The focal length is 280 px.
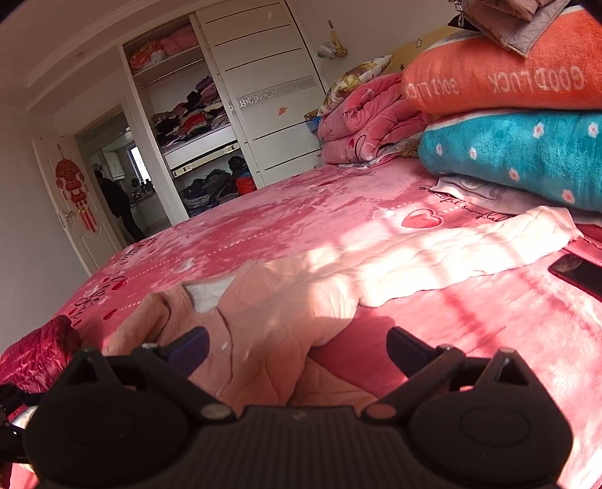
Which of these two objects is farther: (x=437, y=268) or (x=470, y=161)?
(x=470, y=161)

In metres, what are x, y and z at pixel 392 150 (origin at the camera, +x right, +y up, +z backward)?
(0.362, 0.442, -0.997)

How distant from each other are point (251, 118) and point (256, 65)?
0.506 m

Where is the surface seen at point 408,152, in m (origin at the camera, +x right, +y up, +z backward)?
(0.399, 0.411, -0.926)

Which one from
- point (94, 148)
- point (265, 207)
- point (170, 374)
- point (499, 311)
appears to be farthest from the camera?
point (94, 148)

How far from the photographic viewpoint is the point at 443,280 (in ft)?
1.050

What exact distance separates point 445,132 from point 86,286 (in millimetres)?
1435

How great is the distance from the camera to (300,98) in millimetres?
2152

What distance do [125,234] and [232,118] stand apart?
2.205m

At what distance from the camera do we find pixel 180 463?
0.124 ft

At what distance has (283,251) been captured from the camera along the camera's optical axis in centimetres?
58.5

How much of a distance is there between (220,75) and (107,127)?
169.0cm

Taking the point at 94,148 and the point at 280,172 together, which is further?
the point at 94,148

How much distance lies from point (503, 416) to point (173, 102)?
117.42 inches

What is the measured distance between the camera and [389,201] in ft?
2.003

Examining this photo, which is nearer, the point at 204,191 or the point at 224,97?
the point at 224,97

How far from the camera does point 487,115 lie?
374mm

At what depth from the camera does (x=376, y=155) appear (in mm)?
1003

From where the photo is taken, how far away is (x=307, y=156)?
2.349 m

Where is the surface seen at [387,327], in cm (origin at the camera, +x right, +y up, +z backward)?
(9.9, -7.3, -30.3)

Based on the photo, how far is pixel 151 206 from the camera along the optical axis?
3506 mm

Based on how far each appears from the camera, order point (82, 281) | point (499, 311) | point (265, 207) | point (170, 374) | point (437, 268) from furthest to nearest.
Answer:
point (82, 281) → point (265, 207) → point (437, 268) → point (499, 311) → point (170, 374)

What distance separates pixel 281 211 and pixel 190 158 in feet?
5.878
